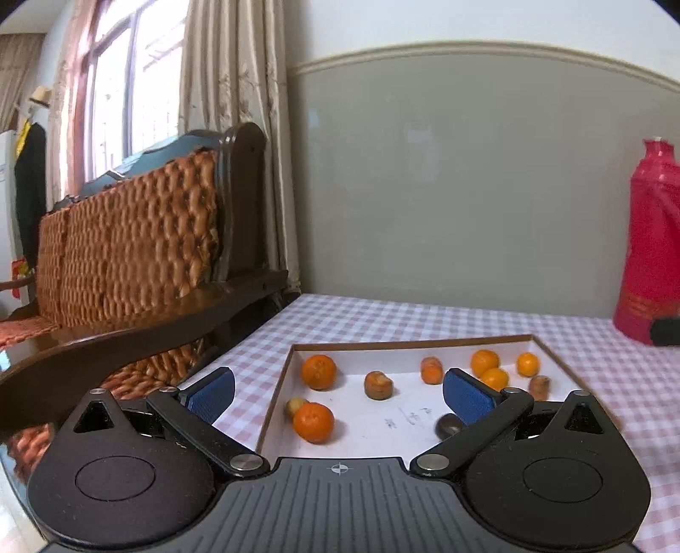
Q1. Work out the camera-relative left/right, up/down and forward/back move that takes the brown shrivelled fruit at (378, 386) to the spot where the big orange at (319, 369) is. (Unit: centimeters)
A1. 6.6 left, then 1.5 up, then 2.1 forward

Q2. Suppose the fingers open to 2 cm. Is the brown shrivelled fruit at (378, 386) too wide to slip between them?
A2. Yep.

Q3. Compared with 9 cm, is the big orange at (319, 369) narrower?
A3. Yep.

